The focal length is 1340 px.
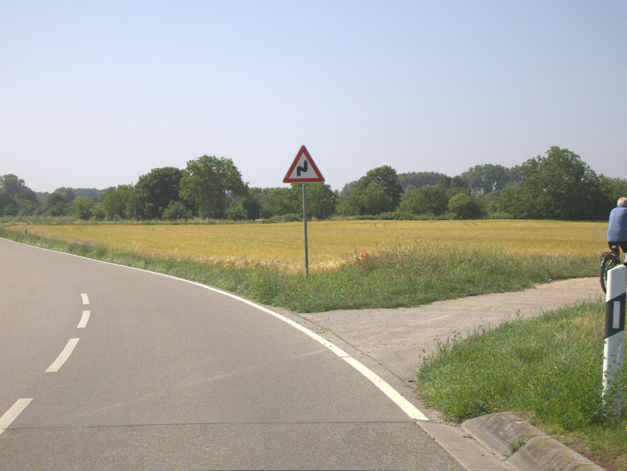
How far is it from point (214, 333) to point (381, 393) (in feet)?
21.5

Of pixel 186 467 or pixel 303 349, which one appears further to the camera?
pixel 303 349

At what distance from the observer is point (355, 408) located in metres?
10.6

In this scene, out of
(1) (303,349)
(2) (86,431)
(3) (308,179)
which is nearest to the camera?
(2) (86,431)

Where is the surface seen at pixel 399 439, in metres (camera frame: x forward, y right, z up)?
(9.16, 0.59, -1.38)

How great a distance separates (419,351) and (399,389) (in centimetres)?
299

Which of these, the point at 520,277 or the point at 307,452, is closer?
the point at 307,452

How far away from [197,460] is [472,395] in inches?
103

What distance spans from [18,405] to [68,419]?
967 millimetres

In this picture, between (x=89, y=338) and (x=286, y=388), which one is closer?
(x=286, y=388)

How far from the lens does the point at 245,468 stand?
8137mm

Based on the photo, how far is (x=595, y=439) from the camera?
8.25 m

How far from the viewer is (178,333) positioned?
58.3 feet

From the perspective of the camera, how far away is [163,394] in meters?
11.5

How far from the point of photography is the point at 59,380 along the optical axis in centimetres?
1268

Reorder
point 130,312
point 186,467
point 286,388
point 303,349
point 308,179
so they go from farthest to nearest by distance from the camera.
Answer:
point 308,179, point 130,312, point 303,349, point 286,388, point 186,467

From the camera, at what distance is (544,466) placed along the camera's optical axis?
790 centimetres

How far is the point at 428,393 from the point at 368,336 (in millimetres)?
5332

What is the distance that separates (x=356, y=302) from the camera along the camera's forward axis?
21.0 m

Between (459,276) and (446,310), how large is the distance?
3776mm

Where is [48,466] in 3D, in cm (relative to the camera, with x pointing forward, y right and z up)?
(824, -163, -141)

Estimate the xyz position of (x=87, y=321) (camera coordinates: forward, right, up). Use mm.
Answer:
(20546, -3459, -1309)

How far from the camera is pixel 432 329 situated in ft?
56.2
